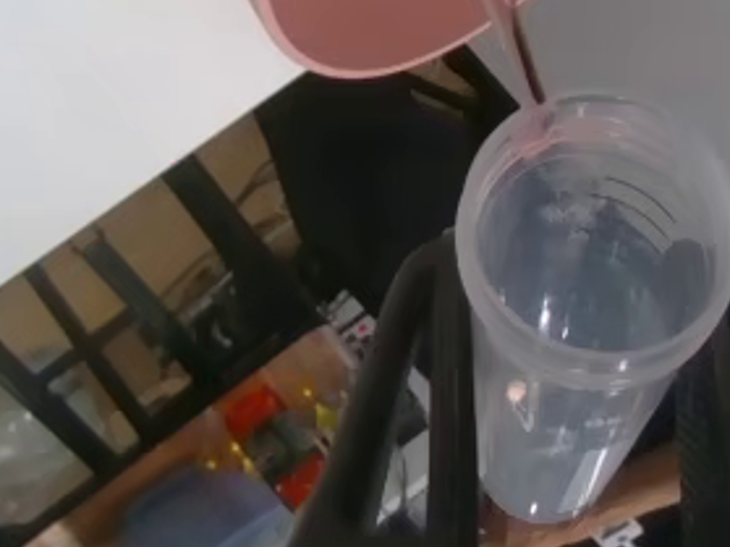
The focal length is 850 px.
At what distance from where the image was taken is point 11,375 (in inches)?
44.27

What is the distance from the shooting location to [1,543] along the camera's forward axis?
2.959 ft

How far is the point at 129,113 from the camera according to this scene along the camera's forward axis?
339mm

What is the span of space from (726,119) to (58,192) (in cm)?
34.2

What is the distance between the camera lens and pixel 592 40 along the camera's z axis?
0.52 meters

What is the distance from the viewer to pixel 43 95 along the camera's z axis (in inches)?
11.92

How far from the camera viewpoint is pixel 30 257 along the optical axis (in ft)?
1.24

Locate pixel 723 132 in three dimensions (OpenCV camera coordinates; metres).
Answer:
(0.206, -0.081, 0.464)

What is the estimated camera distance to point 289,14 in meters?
0.23

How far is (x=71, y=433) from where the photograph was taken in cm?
113.0

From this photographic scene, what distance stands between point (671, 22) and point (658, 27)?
12 mm

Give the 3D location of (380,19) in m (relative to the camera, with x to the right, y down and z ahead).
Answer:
(0.006, -0.078, 0.266)

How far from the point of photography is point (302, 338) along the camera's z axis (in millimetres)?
974

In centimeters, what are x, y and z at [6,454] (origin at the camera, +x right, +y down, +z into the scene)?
(-47.8, 24.7, 123.2)
